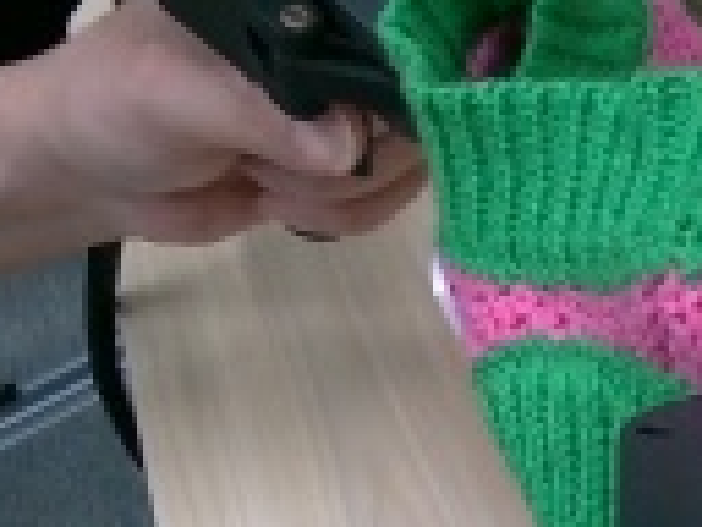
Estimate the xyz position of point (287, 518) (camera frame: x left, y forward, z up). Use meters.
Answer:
(0.018, 0.358, -0.075)

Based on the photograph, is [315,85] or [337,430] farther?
[337,430]

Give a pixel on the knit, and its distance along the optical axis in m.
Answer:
(622,200), 0.132 m

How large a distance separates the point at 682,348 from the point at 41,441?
55.72 inches

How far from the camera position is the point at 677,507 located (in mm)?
81

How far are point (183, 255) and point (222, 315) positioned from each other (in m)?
0.042

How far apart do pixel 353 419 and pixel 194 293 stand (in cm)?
9.9

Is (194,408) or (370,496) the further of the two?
(194,408)

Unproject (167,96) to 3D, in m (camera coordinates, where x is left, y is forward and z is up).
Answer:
(0.039, 0.294, 0.037)

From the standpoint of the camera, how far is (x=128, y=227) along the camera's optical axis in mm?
349

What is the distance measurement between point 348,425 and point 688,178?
257mm

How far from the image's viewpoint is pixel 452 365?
0.368 meters

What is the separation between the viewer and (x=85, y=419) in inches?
57.62

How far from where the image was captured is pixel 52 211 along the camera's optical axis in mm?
348

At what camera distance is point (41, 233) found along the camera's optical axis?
1.168ft

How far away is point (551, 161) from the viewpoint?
0.442ft

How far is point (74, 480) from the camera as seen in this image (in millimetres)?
1406
